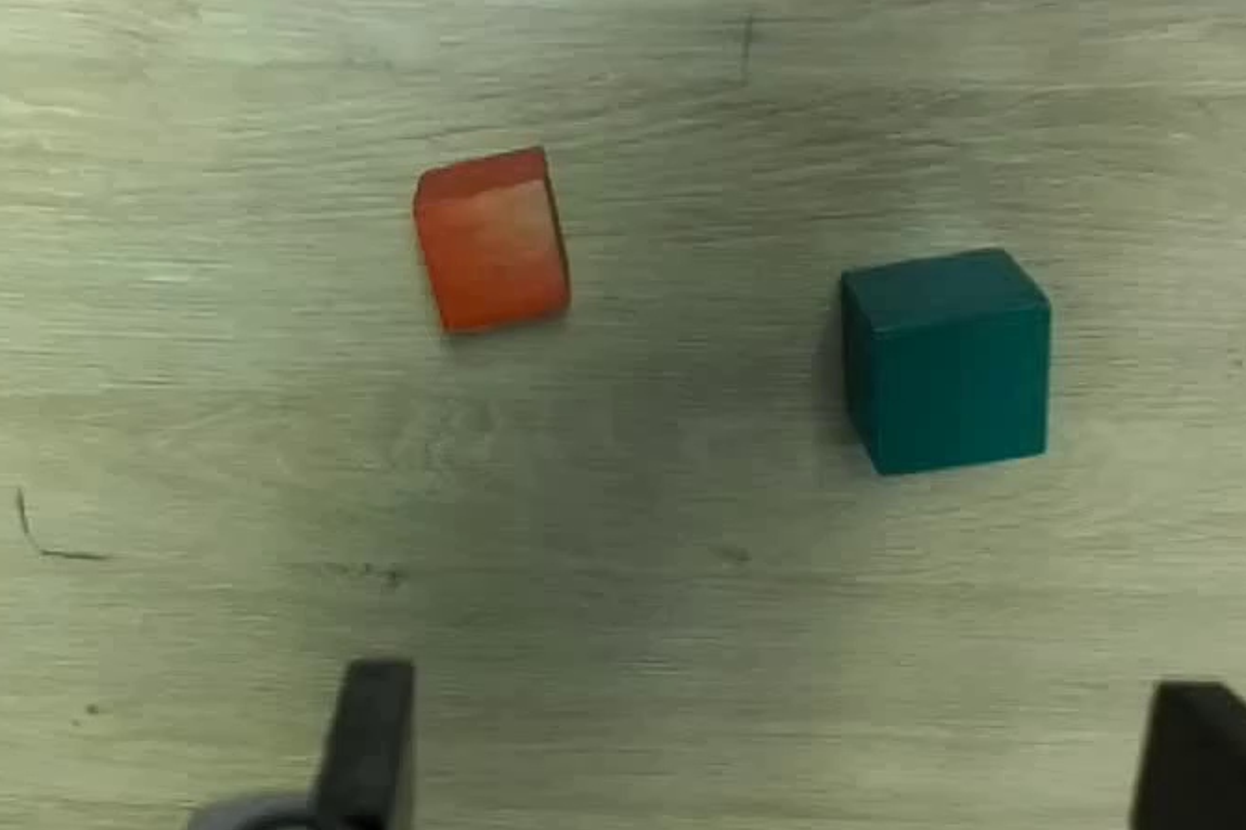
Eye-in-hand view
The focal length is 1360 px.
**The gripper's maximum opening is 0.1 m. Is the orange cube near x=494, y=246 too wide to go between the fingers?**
no

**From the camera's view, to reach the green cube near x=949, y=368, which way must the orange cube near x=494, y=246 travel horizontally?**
right

